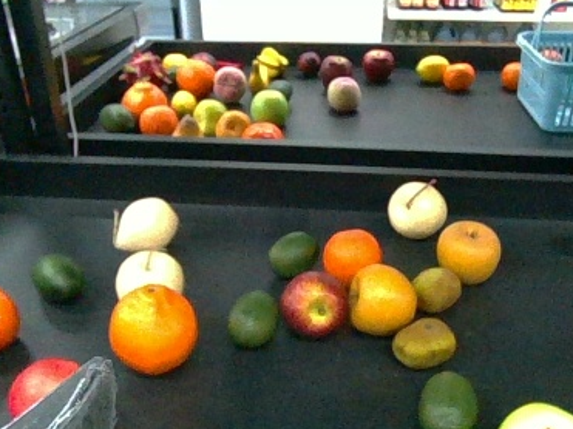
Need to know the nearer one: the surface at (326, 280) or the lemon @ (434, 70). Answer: the surface at (326, 280)
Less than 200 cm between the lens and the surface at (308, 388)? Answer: yep
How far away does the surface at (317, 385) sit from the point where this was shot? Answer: 67.5 cm
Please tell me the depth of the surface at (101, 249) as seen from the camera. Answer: 94.1 cm
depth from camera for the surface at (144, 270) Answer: 77.5 cm
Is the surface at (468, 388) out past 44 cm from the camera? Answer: yep
